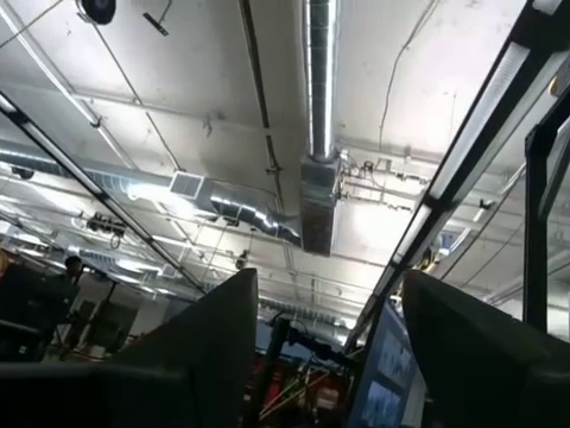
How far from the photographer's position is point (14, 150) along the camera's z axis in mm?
2866

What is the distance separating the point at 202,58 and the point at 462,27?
0.984 m

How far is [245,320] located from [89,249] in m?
4.508

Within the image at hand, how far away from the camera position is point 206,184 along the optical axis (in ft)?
8.314

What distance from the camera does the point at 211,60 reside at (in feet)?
5.188

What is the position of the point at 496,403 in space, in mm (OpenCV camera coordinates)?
(35, 32, 62)

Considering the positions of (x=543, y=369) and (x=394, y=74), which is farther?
(x=394, y=74)

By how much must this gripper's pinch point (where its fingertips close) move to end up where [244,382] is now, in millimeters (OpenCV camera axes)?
(-23, 17, -24)

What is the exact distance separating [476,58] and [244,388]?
4.582ft

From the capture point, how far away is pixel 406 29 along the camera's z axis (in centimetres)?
119.2

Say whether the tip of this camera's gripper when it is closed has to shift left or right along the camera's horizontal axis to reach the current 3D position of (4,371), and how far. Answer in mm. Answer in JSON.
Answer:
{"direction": "left", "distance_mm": 39}

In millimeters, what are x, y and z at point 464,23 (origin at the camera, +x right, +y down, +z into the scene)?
(538, -569, 1129)

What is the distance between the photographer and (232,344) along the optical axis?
0.244 feet

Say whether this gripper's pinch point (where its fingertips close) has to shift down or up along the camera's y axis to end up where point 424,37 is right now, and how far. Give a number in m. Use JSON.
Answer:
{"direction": "up", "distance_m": 0.578}

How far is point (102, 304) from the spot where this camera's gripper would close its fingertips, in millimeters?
4353

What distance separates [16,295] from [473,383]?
4297 mm

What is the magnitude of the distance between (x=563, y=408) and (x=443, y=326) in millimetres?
31

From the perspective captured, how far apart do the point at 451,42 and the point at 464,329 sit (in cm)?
134.4

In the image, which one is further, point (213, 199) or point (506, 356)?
point (213, 199)

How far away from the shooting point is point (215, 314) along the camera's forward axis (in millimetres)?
76

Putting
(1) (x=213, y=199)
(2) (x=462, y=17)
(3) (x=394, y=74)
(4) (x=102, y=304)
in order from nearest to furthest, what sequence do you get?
(2) (x=462, y=17)
(3) (x=394, y=74)
(1) (x=213, y=199)
(4) (x=102, y=304)

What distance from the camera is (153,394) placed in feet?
0.143

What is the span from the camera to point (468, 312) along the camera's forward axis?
7.6cm

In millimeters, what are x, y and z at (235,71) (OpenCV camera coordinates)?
(-203, -588, 1606)

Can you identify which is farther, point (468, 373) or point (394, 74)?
point (394, 74)

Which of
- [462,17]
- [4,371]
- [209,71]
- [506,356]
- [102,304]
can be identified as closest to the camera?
[4,371]

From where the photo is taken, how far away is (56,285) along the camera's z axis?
3.678 metres
